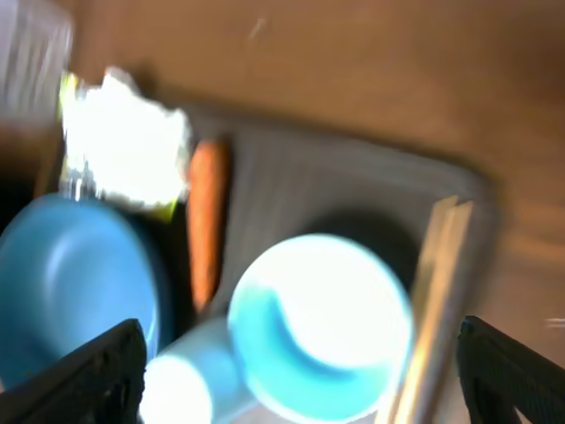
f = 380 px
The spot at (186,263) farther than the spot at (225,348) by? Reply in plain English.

It's 7 centimetres deeper.

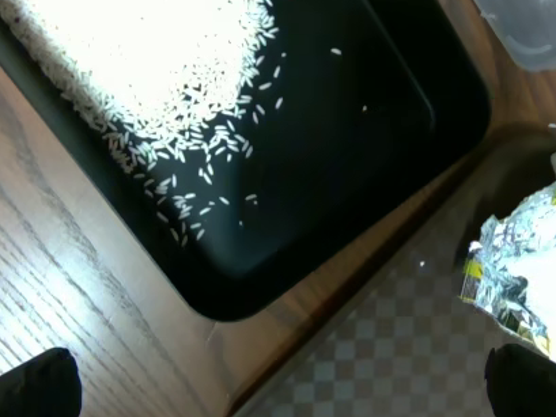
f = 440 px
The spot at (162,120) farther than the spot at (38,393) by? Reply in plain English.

It's 15 centimetres deeper.

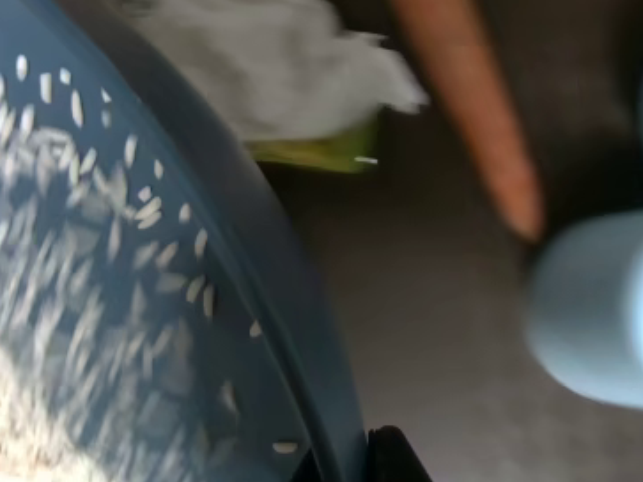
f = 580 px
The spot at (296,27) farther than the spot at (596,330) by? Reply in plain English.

It's 6 centimetres deeper.

